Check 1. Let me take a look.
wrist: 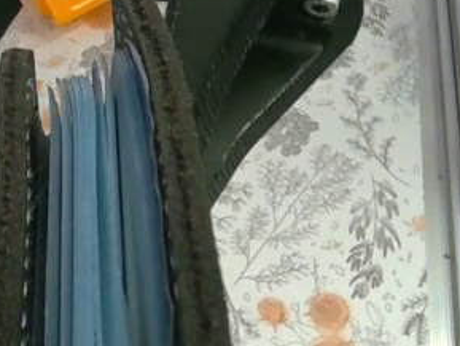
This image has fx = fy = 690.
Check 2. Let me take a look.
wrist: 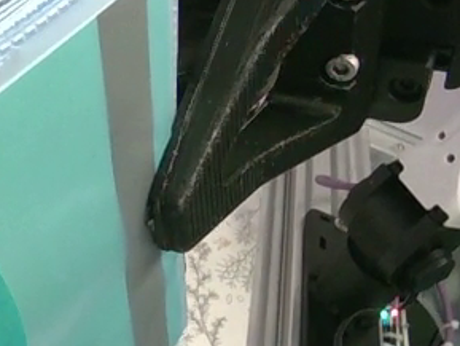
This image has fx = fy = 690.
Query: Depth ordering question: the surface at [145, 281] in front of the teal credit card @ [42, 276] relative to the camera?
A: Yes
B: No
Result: B
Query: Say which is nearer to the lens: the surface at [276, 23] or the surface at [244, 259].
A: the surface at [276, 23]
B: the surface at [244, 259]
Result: A
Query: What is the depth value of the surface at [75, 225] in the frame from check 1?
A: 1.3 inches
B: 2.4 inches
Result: B
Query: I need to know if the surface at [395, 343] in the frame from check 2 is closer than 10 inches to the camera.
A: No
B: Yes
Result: A
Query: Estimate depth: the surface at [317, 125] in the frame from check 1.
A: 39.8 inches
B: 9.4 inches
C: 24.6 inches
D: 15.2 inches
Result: C
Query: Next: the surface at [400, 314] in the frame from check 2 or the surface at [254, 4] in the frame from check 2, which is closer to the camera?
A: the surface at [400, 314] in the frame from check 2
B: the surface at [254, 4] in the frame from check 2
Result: B
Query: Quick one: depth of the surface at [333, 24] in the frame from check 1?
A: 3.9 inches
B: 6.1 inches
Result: B
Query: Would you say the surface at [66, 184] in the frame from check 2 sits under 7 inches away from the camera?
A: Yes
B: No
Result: A
